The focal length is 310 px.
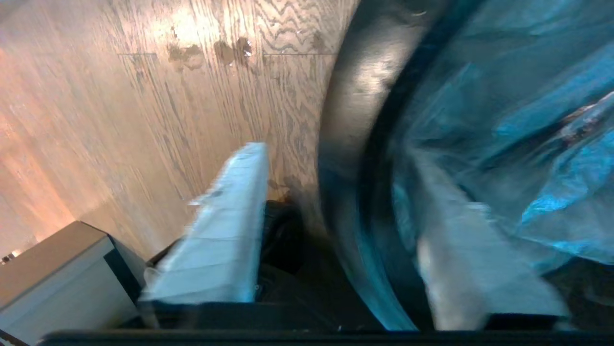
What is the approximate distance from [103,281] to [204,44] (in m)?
1.31

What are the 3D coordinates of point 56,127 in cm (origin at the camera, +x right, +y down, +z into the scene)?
(-83.7, -15.5, 101.9)

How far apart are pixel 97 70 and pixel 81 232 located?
0.98 meters

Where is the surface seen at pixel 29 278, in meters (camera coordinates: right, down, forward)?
(-1.053, 0.397, 1.162)

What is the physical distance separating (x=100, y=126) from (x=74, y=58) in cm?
18.7

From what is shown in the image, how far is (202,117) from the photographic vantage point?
638 millimetres

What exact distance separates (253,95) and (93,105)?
1.854ft

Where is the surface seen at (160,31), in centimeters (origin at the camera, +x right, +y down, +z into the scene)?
(-27.2, -26.3, 56.8)

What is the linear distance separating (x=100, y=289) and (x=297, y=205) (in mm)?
1234

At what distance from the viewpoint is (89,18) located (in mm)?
647

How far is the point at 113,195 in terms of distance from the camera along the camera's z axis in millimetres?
1097

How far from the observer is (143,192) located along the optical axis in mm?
966

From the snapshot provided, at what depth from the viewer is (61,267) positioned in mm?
1208

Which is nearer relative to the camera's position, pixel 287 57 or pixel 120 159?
pixel 287 57

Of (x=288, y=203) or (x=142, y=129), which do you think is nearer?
(x=288, y=203)

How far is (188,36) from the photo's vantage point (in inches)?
21.37

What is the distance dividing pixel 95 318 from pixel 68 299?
0.585 feet

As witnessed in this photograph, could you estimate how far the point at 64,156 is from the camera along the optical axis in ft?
3.70

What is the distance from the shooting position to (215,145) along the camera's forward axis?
66.7 centimetres

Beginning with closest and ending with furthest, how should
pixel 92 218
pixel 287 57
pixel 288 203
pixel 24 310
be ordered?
pixel 287 57, pixel 288 203, pixel 24 310, pixel 92 218

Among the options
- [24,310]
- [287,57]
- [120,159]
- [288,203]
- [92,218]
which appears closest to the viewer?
[287,57]

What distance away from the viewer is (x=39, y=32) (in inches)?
30.44

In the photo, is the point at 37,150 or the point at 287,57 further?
the point at 37,150
